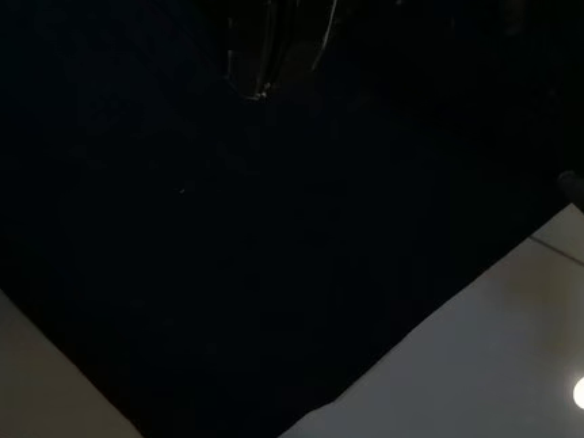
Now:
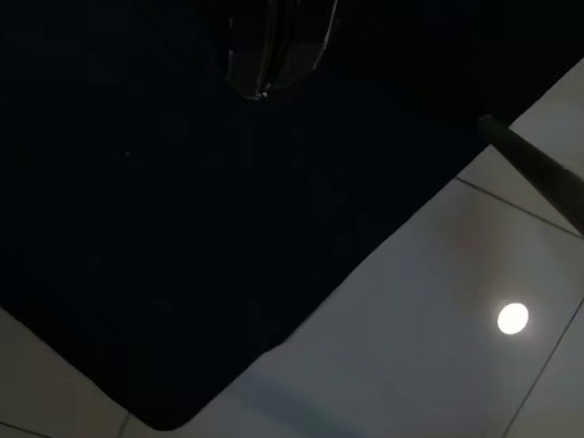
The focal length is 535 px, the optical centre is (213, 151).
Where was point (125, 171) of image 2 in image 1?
[178, 208]
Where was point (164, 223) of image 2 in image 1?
[215, 264]
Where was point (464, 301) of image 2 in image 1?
[535, 372]
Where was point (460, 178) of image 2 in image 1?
[534, 237]
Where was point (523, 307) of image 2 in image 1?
out of view
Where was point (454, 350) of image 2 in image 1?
[523, 426]
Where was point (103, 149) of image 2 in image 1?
[158, 185]
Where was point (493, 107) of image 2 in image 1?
[575, 163]
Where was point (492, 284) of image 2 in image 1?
[569, 355]
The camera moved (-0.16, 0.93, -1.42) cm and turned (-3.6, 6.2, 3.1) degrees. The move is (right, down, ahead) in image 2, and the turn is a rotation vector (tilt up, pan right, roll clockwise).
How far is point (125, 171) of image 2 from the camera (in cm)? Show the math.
Match in image 1: (178, 208)
Lens distortion: small
With the camera's turn undone = (178, 208) rotated by (3.6, -6.2, -3.1) degrees = (122, 178)
Parallax in y = 178 − 171 = 7 px, too small to triangulate
Depth ≈ 68.0 cm
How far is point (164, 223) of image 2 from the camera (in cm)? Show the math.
Match in image 1: (215, 264)
Lens distortion: small
With the camera's turn undone = (215, 264) rotated by (3.6, -6.2, -3.1) degrees = (162, 231)
Parallax in y = 231 − 223 = 8 px, too small to triangulate
Depth ≈ 69.4 cm
